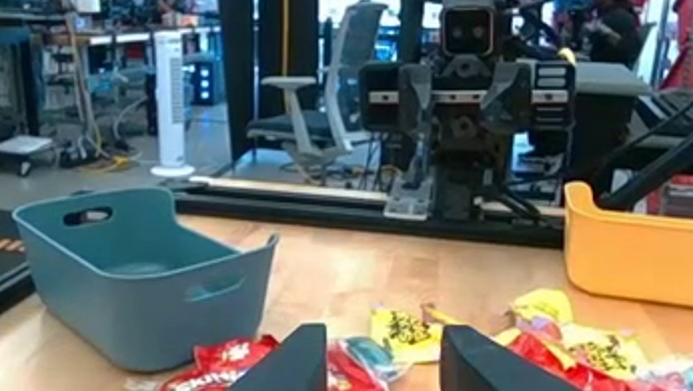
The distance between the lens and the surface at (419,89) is 0.58 meters.
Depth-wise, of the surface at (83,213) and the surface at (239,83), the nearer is the surface at (83,213).
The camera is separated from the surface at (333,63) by 3.05 meters.
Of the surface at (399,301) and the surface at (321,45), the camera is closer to the surface at (399,301).
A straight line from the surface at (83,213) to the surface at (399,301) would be 0.29 meters long.
